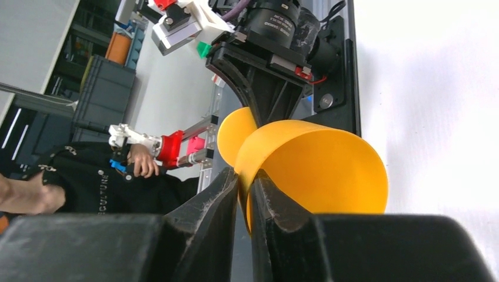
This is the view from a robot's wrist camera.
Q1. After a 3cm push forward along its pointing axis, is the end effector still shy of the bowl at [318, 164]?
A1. no

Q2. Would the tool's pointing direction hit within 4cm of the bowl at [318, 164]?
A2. no

